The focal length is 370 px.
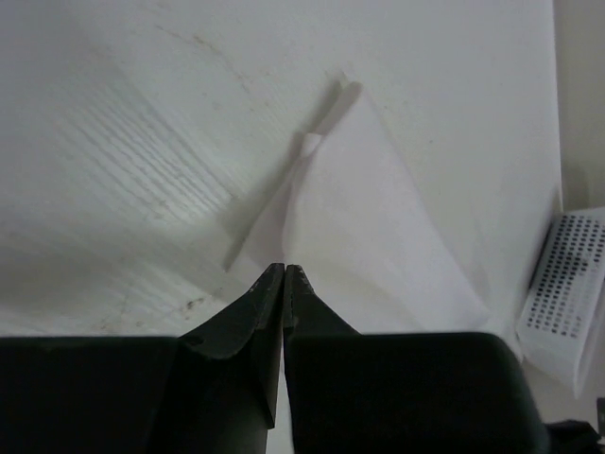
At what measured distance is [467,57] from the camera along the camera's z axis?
1.116ft

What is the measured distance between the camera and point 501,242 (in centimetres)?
52.4

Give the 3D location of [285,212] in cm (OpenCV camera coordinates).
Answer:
(-0.5, -1.1, 21.1)

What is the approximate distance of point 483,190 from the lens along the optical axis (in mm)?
432

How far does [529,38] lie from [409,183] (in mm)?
327

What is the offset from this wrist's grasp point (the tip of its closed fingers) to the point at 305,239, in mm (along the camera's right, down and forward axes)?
(11, -12, 71)

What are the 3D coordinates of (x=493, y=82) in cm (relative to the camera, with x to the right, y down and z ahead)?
(21.6, -16.2, 39.6)

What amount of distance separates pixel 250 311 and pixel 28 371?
6.3cm

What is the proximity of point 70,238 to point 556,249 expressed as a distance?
81.3 centimetres

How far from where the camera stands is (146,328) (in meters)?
0.165

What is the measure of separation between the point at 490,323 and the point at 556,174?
0.348 metres

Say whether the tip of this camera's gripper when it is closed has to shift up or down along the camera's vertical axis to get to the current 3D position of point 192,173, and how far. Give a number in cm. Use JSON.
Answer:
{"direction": "up", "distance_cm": 4.3}

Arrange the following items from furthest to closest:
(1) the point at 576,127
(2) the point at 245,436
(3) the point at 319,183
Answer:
(1) the point at 576,127 → (3) the point at 319,183 → (2) the point at 245,436

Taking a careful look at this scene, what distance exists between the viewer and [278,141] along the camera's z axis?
199mm

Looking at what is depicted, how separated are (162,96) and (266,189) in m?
0.070

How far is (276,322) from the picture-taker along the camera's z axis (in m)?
0.101

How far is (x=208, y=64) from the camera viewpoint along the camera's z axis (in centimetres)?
16.3

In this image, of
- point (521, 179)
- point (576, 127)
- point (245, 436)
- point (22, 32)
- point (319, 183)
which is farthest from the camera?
point (576, 127)

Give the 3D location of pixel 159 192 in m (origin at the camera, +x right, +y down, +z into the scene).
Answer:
(-0.059, -0.017, 0.158)

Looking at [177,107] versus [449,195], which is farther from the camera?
[449,195]

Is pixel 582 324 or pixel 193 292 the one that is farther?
pixel 582 324

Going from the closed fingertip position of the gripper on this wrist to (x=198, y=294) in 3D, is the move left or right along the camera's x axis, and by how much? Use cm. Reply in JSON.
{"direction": "left", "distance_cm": 4.3}

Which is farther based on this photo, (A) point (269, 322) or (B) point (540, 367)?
(B) point (540, 367)

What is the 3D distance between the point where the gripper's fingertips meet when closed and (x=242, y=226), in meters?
0.053

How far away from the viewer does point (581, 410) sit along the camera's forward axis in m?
0.734

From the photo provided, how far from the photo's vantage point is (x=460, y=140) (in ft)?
1.193

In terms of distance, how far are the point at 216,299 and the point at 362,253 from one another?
117 millimetres
